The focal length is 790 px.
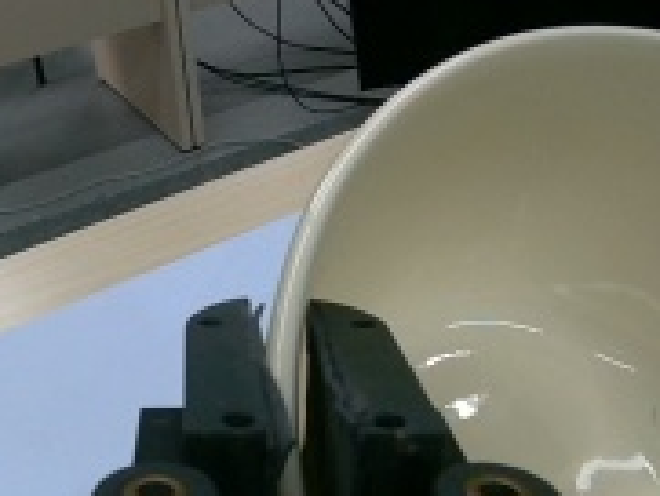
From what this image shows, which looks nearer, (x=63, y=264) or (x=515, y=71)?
(x=515, y=71)

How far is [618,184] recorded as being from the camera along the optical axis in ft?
0.425

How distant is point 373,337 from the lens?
9.1 centimetres

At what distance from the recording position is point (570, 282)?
0.144m

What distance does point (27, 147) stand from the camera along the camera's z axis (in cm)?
196.7

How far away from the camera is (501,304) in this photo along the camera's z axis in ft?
0.464

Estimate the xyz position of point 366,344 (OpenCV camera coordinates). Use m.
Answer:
(0.004, 0.011, 0.090)

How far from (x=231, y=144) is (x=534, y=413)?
72.59 inches

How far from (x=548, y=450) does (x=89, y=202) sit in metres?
1.712

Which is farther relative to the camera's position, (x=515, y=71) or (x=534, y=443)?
(x=534, y=443)

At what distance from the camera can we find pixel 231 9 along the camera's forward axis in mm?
2627

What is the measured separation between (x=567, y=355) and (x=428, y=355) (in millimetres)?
28

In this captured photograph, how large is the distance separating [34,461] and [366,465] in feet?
1.000

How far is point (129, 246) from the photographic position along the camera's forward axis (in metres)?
0.499

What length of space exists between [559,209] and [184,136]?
1.835m

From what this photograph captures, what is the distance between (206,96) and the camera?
2.153 m

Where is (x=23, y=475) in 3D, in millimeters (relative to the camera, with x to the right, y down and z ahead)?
(-135, 100, 327)

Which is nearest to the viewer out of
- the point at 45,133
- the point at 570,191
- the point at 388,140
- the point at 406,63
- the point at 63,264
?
the point at 388,140

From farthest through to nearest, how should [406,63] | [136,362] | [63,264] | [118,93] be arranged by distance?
[118,93] > [406,63] > [63,264] > [136,362]

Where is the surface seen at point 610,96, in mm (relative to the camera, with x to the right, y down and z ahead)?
(37, -20, 115)

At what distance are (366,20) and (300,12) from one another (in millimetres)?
962

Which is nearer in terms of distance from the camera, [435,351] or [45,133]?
[435,351]

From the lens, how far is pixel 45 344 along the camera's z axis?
1.303 feet
